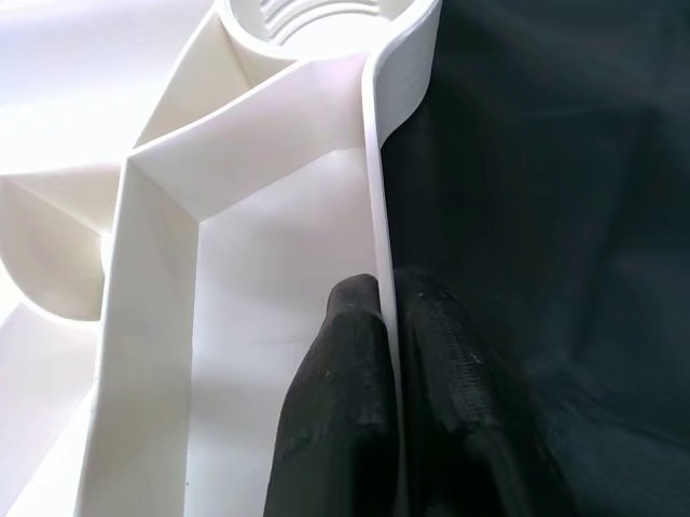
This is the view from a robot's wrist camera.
Which is the more faraway one, the point at column 642, row 101 or the point at column 414, row 318? Tell me briefly.
Answer: I think the point at column 642, row 101.
From where the camera is, is the point at column 405, row 334 the more distant one compared to the point at column 329, row 197? Answer yes or no.
Answer: No.
Is it the point at column 277, row 228 or the point at column 594, row 427 that's closer to the camera? Tell me briefly.
Answer: The point at column 594, row 427 is closer to the camera.
What's the distance from my viewpoint to the point at column 145, row 239, in inches? Tell me briefly.
Answer: Maybe 4.7 inches.
Quick check: how far is the point at column 642, row 101 from the point at column 145, row 239, in inches? Tell me briefly.
Answer: 5.5 inches or so.
Any idea how far the point at column 594, row 427 is from the point at column 405, row 334, in inches? Tell me briefly.
Answer: Best guess: 2.3 inches.
